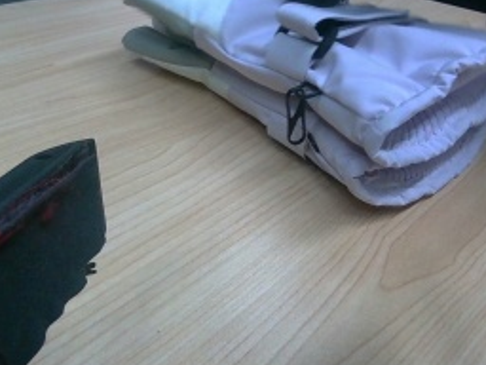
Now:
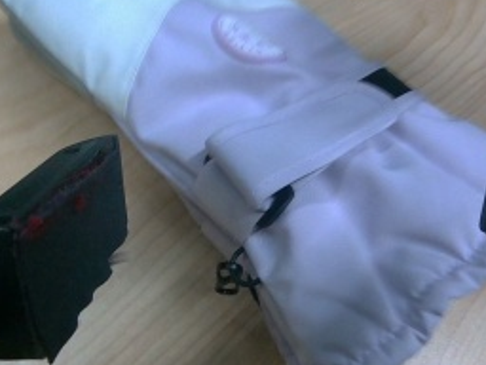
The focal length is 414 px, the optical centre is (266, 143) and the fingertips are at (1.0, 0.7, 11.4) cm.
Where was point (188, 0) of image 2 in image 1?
out of view
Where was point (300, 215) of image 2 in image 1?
[345, 52]
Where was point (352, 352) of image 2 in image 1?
[391, 101]
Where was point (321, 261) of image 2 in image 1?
[360, 62]
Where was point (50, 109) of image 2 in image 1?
[153, 86]
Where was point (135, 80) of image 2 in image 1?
[227, 9]
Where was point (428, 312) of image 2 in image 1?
[444, 74]
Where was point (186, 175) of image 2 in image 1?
[259, 58]
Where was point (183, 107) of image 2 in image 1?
[261, 24]
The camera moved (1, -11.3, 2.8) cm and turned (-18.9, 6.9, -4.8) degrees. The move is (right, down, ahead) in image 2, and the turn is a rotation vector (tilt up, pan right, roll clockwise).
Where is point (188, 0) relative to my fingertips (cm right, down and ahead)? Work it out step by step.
In image 1: out of view, so can't triangulate
Estimated depth: about 16.3 cm
Right of the camera = (x - centre x) * depth / focal length = (188 - 266) * 16.3 / 414 = -3.1 cm
Down from the camera = (y - centre y) * depth / focal length = (0 - 143) * 16.3 / 414 = -5.6 cm
From the fingertips = (right, down, depth) - fingertips = (-3.1, -5.6, 16.3) - (1.0, 0.7, 11.4) = (-4.1, -6.3, 4.9) cm
Would closing now pinch that exact spot? no
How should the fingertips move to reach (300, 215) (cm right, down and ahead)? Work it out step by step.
In image 1: (345, 52)
Lens distortion: small
Without the rotation = (345, 52) rotated by (18.9, -6.9, 4.8) degrees = (316, -99)
Parallax in y = -99 - 215 = -314 px
Pixels from centre = -99 - 143 = -242 px
Depth = (focal length * move down - pixels from centre * move ahead) / parallax = (414 * (-11.3) - (-242) * 2.8) / (-314) = (-4678.2 - (-677.6)) / (-314) = -4000.6 / (-314) = 12.7 cm
Right of the camera = (x - centre x) * depth / focal length = (300 - 266) * 12.7 / 414 = 1.0 cm
Down from the camera = (y - centre y) * depth / focal length = (215 - 143) * 12.7 / 414 = 2.2 cm
From the fingertips = (right, down, depth) - fingertips = (1.0, 2.2, 12.7) - (1.0, 0.7, 11.4) = (0.0, 1.5, 1.3) cm
Would closing now pinch that exact spot? no
